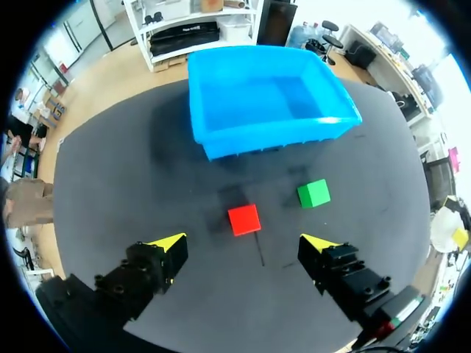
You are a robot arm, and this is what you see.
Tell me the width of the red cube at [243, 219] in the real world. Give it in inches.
roughly 1.2 inches

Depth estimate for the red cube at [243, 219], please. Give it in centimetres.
roughly 16.3 centimetres

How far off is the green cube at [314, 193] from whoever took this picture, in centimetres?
roughly 17.4 centimetres

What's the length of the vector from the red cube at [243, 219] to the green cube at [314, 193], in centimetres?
roughly 9.2 centimetres

